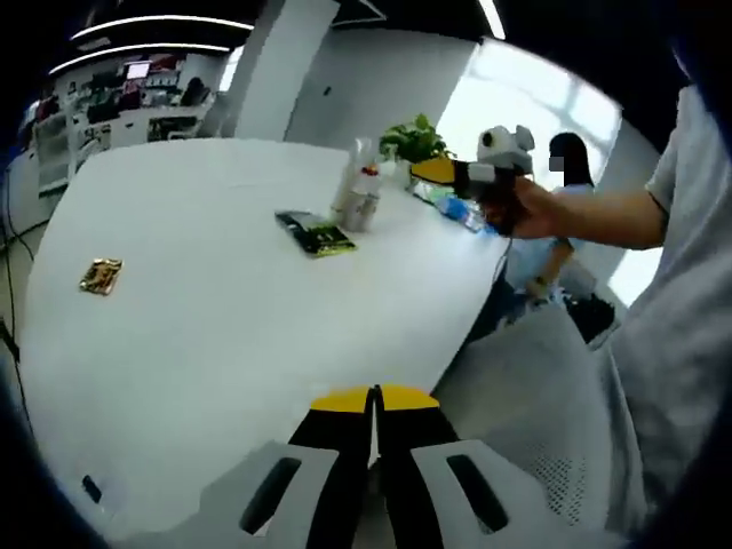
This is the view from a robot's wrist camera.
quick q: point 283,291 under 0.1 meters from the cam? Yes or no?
No.
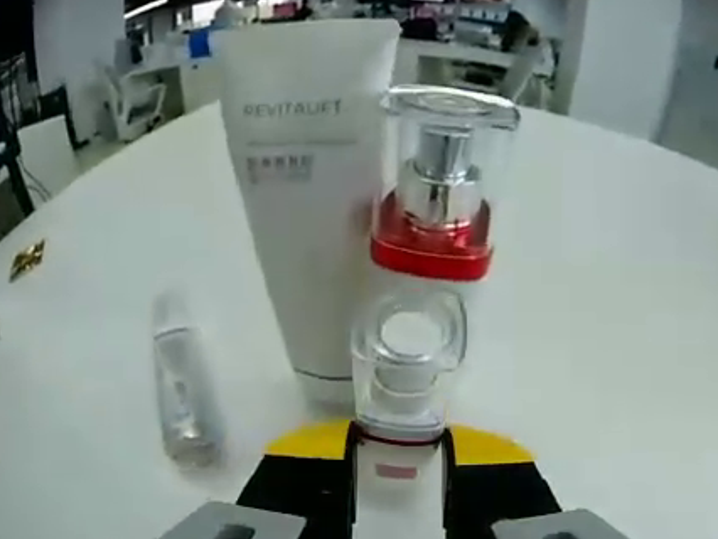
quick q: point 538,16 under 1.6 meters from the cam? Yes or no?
No.
